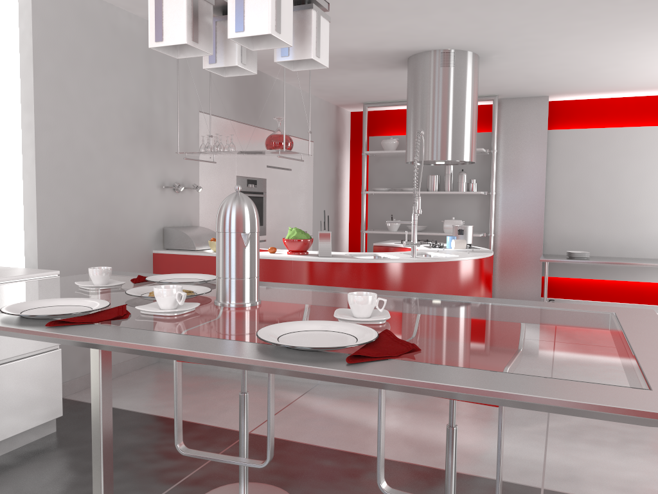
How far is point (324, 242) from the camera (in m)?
4.017
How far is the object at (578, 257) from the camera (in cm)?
652.0
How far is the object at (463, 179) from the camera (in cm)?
695.2
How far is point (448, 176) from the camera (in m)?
7.008
